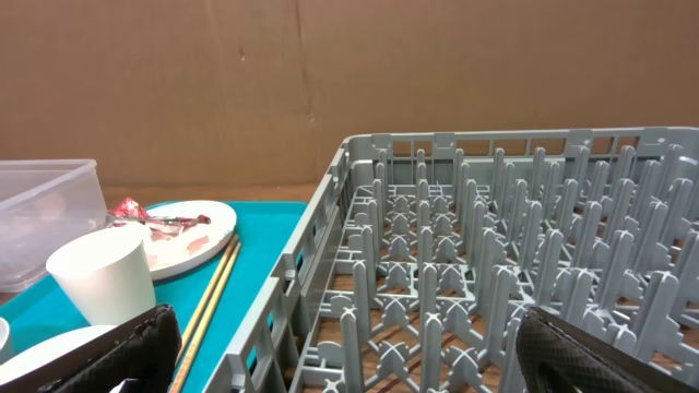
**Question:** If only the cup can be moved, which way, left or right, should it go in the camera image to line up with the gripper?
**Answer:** Right.

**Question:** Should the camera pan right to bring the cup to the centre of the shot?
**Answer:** No.

